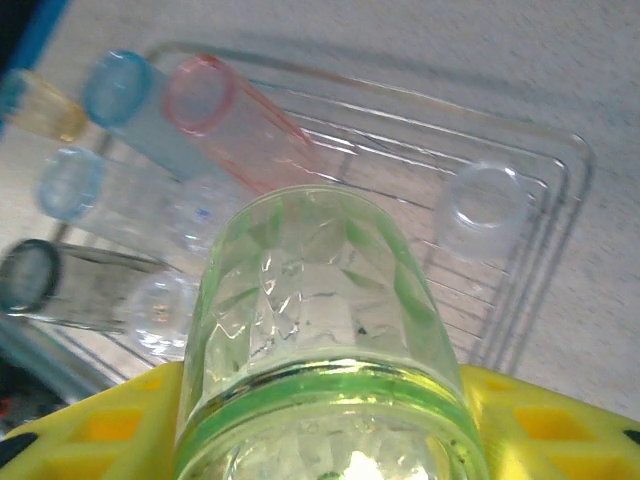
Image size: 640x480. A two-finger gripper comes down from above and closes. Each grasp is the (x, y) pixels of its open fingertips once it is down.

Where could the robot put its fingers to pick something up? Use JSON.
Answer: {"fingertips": [[429, 199], [537, 225]]}

